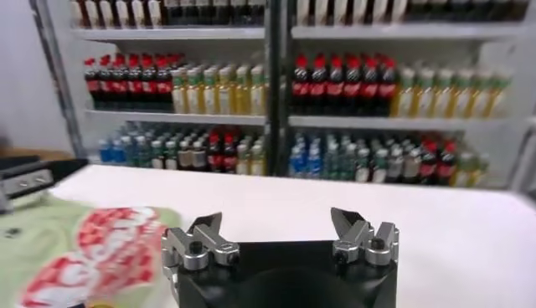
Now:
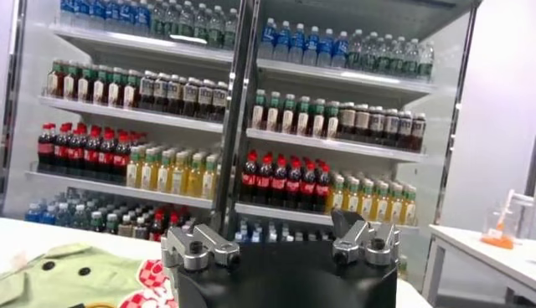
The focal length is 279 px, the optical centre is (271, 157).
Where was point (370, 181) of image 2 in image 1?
[447, 71]
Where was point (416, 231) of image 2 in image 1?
[505, 125]
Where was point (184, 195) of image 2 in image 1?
[235, 114]
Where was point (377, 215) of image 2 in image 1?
[454, 112]
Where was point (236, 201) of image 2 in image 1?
[289, 114]
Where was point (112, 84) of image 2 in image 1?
[135, 1]
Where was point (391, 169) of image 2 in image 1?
[473, 52]
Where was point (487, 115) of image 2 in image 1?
out of view
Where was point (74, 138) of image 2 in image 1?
[116, 70]
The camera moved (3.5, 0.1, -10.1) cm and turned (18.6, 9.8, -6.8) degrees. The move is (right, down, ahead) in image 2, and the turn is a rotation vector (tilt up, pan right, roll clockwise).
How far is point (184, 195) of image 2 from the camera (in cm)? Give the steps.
In image 1: (235, 114)
Lens distortion: small
Corrected for the turn = (235, 114) rotated by (-18.6, -9.8, 6.8) degrees = (185, 198)
Parallax in y = 198 - 195 = 3 px, too small to triangulate
Estimated depth ≈ 130.1 cm
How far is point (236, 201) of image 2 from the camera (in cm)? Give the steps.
In image 1: (289, 114)
Lens distortion: small
Corrected for the turn = (289, 114) rotated by (-18.6, -9.8, 6.8) degrees = (240, 205)
Parallax in x = 240 - 236 = 4 px, too small to triangulate
Estimated depth ≈ 129.0 cm
